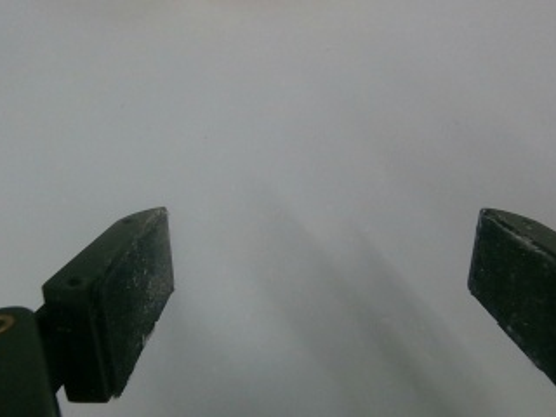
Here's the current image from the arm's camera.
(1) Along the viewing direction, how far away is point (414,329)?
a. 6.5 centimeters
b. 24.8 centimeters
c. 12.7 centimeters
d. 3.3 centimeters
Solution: c.
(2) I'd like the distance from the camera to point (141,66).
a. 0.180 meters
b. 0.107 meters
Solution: a.
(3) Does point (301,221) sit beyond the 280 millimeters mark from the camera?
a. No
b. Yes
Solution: a.
